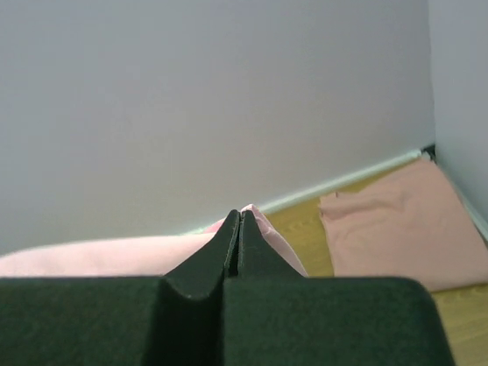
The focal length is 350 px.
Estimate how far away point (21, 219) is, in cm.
73.6
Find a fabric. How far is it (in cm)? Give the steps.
Pixel: (406, 227)
Edge pixels: (334, 267), (469, 216)
Span in pixels = sqrt((469 - 334)**2 + (267 - 216)**2) = 144 px
Physical span ~ 24.0 cm
Depth = focal length * physical span / span in pixels = 350 * 24.0 / 144 = 58.3 cm
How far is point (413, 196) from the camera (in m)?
0.620
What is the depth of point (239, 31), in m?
0.533
